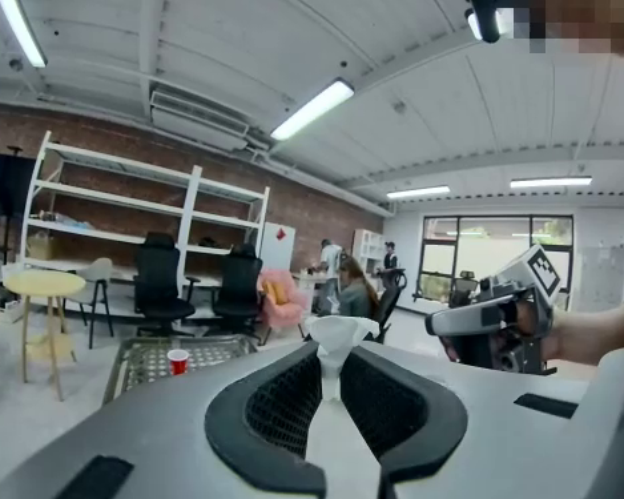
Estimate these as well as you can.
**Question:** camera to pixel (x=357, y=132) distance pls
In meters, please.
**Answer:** About 2.48 m.

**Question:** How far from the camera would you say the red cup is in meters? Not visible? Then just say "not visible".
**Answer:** About 0.61 m.

